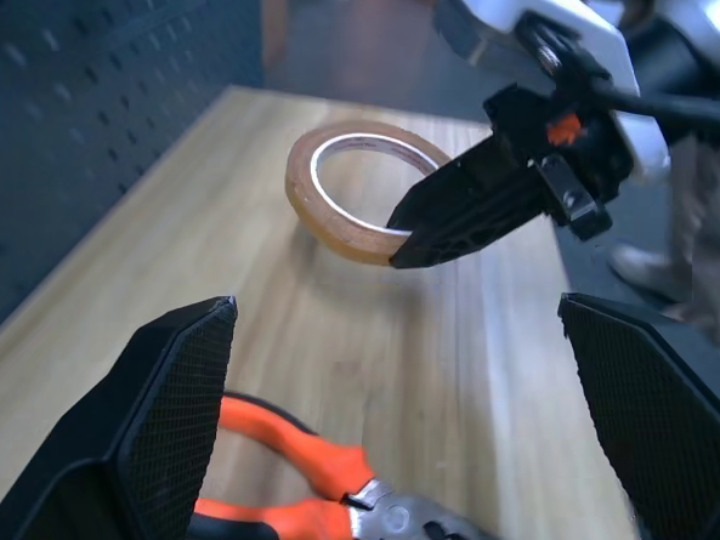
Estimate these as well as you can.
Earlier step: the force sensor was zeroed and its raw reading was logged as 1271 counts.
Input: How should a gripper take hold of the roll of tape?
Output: Pinch the ring gently, without crushing it
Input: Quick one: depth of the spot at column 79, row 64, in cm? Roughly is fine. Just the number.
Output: 25
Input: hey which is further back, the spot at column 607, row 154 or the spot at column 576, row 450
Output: spot at column 576, row 450
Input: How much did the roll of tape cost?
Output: I can't tell the tape's price from a photo.
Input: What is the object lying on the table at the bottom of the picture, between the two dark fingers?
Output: Pliers with orange handles
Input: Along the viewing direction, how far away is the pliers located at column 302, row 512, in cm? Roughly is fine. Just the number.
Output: 16
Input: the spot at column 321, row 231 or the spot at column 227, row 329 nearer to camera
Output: spot at column 227, row 329
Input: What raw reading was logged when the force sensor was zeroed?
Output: The logged raw reading was 1271 counts.
